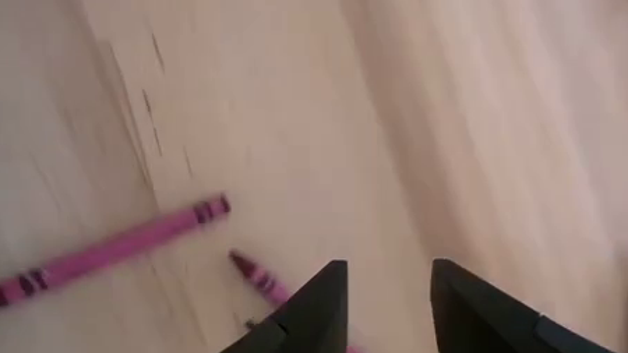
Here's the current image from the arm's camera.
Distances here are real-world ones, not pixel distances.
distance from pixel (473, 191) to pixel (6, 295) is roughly 21.4 centimeters
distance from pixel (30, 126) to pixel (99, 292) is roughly 6.6 centimeters
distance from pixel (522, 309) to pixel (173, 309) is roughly 14.3 centimeters
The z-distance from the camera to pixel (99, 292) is 17.3 centimeters.
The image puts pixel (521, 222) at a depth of 25.7 centimeters.
